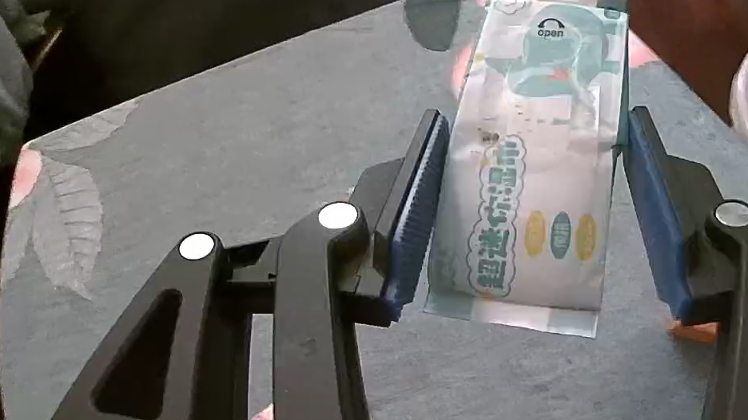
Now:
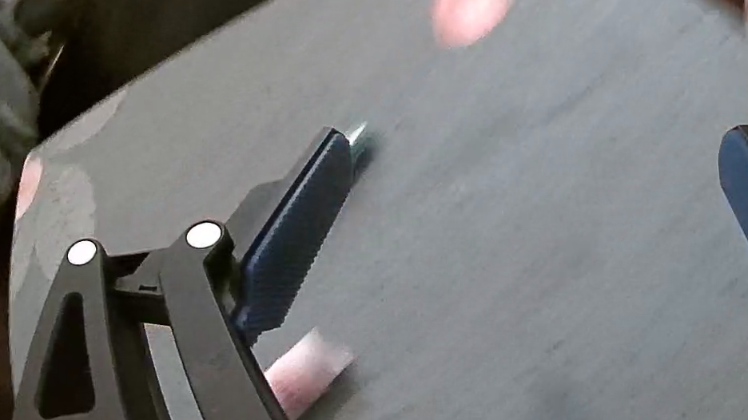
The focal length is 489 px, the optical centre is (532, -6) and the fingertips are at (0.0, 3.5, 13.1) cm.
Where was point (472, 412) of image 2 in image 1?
out of view
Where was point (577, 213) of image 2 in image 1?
[568, 277]
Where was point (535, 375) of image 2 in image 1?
[521, 410]
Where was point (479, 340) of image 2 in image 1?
[476, 378]
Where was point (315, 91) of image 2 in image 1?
[335, 135]
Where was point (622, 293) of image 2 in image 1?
[600, 347]
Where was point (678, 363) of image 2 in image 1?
[644, 408]
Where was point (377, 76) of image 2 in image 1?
[396, 129]
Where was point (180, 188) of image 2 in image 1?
[193, 206]
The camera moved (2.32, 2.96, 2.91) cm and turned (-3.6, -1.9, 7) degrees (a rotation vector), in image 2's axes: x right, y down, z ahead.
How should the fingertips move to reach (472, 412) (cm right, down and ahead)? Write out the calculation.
In image 1: out of view, so can't triangulate
Estimated depth ≈ 13.0 cm
Right of the camera ≈ -2.2 cm
Down from the camera ≈ 15.4 cm
From the fingertips = (right, down, depth) - fingertips = (-2.2, 15.4, 13.0) - (0.0, 3.5, 13.1) = (-2.2, 11.9, -0.1) cm
Between the fingers? no
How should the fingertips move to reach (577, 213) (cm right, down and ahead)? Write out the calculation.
In image 1: (568, 277)
Lens distortion: too large to triangulate
Estimated depth ≈ 18.9 cm
Right of the camera ≈ 1.9 cm
Down from the camera ≈ 9.1 cm
From the fingertips = (right, down, depth) - fingertips = (1.9, 9.1, 18.9) - (0.0, 3.5, 13.1) = (1.9, 5.6, 5.8) cm
Between the fingers? no
